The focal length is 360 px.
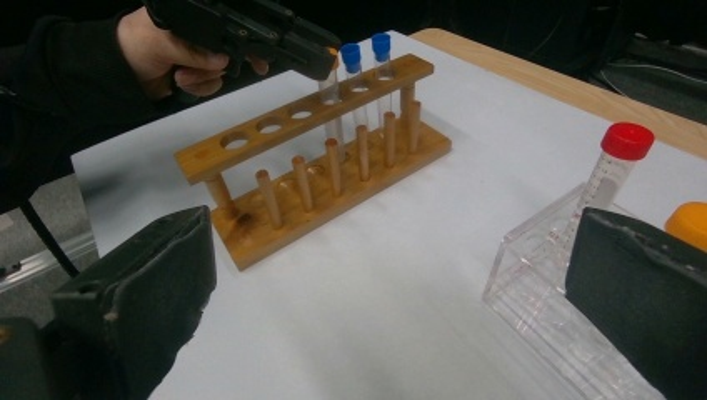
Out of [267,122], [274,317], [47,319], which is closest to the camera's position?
[274,317]

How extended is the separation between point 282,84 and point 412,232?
32.2 centimetres

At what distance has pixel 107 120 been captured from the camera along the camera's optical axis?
0.307 m

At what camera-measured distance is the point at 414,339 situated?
0.247 metres

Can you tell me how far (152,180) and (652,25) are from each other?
2277 mm

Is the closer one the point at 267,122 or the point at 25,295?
the point at 267,122

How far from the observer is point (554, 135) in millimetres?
386

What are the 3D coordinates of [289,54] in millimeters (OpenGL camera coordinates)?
(-46, 105, -262)

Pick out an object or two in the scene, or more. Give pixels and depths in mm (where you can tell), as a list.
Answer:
- red-capped tube (622, 162): 189 mm
- clear plastic rack (541, 284)

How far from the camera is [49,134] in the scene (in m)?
0.298

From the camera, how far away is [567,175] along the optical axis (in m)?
0.342

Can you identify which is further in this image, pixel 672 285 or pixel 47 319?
pixel 47 319

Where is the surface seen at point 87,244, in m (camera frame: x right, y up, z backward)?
(-0.877, -0.148, -1.189)

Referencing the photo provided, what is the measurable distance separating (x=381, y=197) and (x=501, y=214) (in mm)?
108

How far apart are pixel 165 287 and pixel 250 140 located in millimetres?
224

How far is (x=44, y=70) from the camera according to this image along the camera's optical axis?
0.871 ft

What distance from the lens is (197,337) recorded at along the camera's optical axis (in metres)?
0.260

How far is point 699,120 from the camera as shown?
4.422 feet
